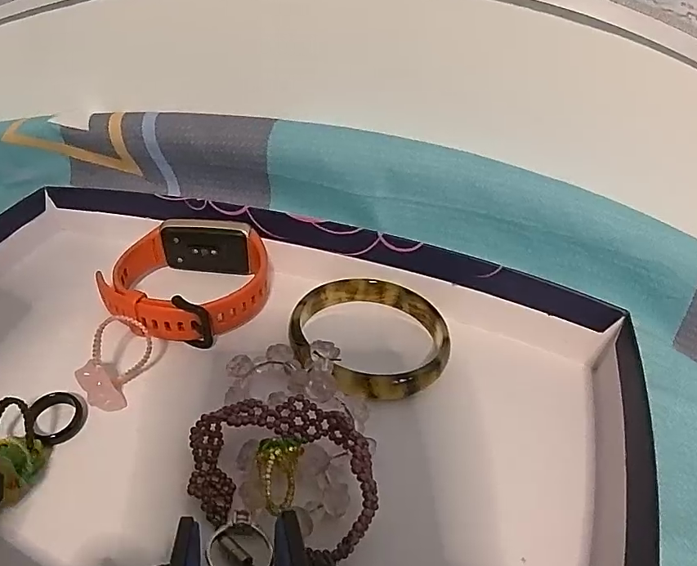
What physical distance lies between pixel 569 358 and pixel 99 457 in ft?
0.610

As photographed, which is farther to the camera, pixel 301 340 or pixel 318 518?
pixel 301 340

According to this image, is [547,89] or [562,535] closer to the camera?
[562,535]

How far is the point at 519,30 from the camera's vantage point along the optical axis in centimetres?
22.8

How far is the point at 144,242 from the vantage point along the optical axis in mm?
211

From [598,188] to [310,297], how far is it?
176 millimetres

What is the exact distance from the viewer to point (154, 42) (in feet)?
0.947

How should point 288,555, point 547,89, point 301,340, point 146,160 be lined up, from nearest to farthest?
point 288,555 → point 301,340 → point 547,89 → point 146,160

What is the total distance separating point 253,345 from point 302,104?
0.166 meters

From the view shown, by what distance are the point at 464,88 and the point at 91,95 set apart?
25.5 cm

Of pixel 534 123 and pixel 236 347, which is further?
pixel 534 123

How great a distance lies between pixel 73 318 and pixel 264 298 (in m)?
0.084

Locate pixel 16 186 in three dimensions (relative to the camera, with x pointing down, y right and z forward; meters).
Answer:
(-0.096, -0.264, 0.347)

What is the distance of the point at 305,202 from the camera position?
0.293 metres

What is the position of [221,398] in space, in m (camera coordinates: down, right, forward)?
(0.039, -0.043, 0.163)

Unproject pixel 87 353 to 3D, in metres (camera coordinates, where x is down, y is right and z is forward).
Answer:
(0.025, -0.101, 0.176)

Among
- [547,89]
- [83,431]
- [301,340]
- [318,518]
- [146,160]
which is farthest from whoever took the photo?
[146,160]

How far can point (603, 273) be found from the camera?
0.818ft

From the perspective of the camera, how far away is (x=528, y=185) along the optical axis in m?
0.255

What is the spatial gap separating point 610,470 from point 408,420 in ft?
0.243

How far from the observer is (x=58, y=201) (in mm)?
246

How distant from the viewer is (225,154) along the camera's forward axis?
0.966 feet

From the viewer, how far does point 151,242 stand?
214 millimetres
